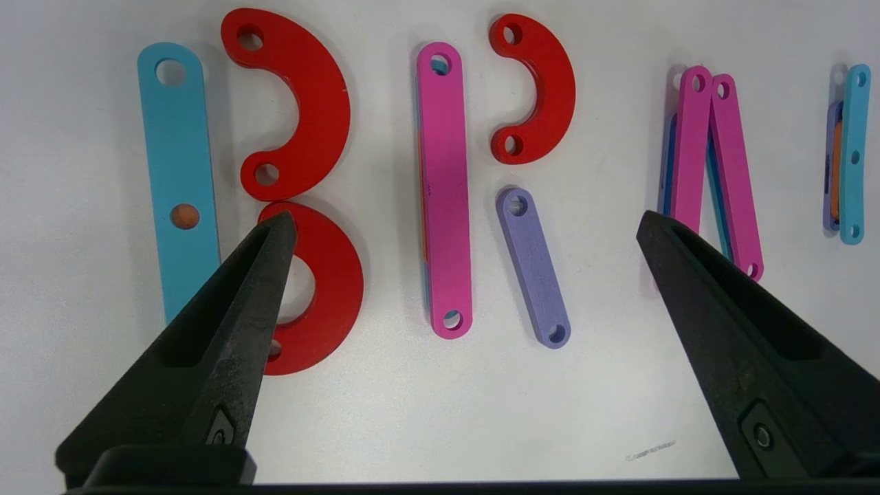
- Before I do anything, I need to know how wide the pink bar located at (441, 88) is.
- 2.1 centimetres.
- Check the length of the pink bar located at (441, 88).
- 13.2 centimetres.
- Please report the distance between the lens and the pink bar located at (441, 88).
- 19.3 centimetres.
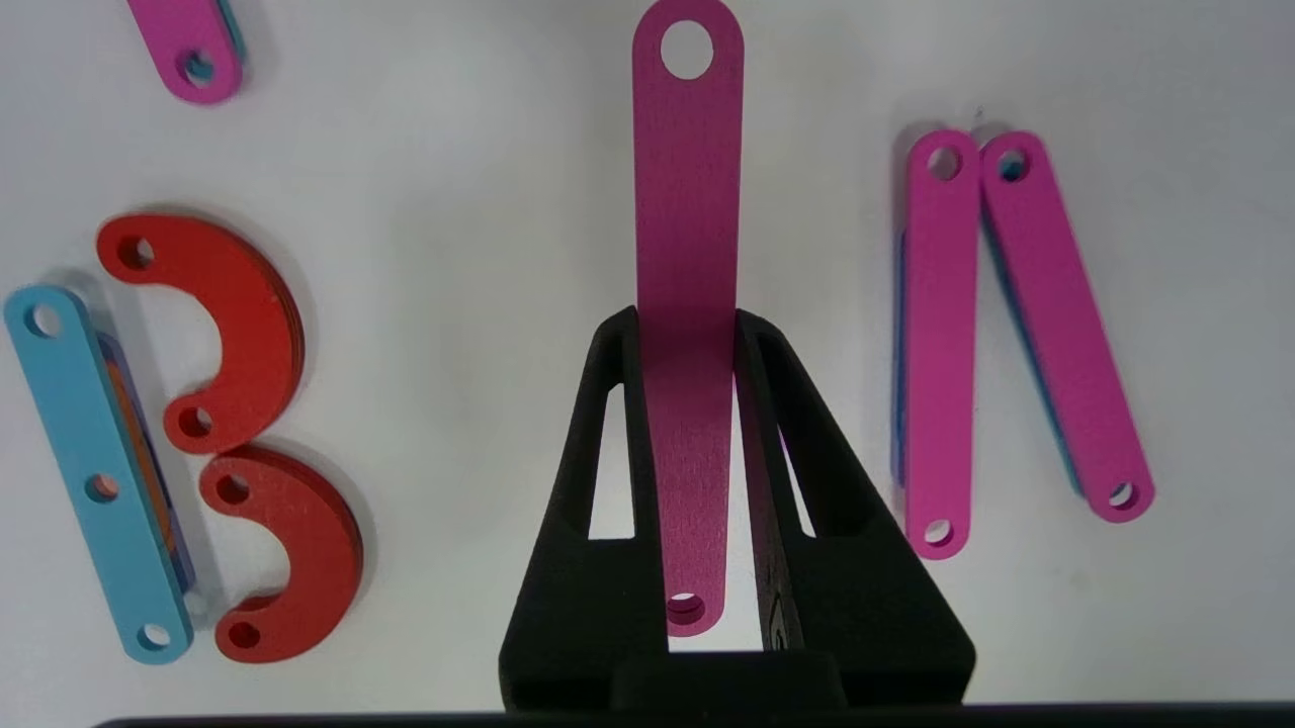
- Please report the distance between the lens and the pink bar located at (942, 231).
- 18.4 centimetres.
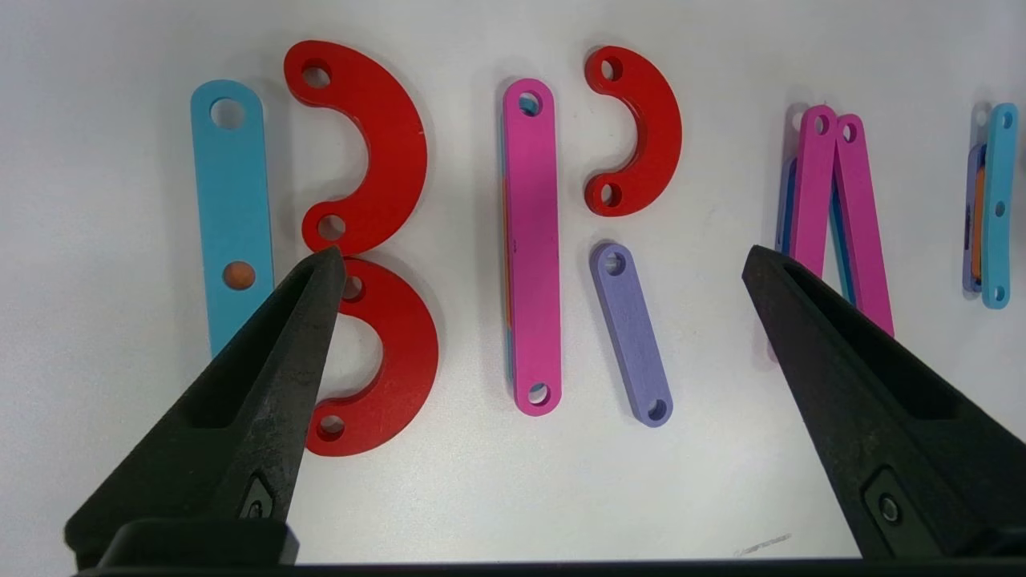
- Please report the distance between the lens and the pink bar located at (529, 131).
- 19.8 centimetres.
